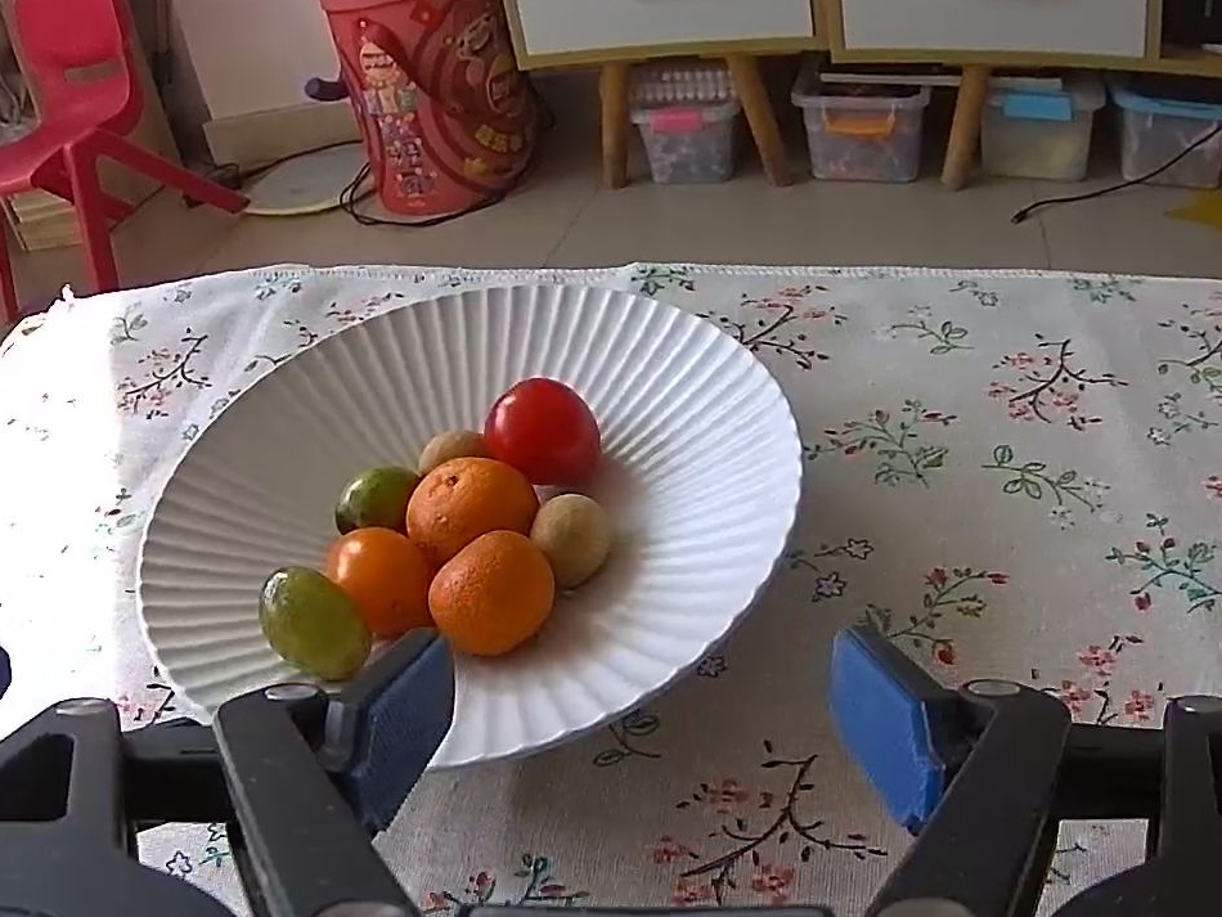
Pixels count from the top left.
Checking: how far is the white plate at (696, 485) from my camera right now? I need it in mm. Estimated at 295 millimeters.
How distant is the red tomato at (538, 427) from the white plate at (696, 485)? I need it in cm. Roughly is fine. Close to 5 centimeters.
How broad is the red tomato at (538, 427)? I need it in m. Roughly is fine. 0.04 meters
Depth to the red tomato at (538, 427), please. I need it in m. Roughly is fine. The camera is 0.31 meters from the red tomato at (538, 427).
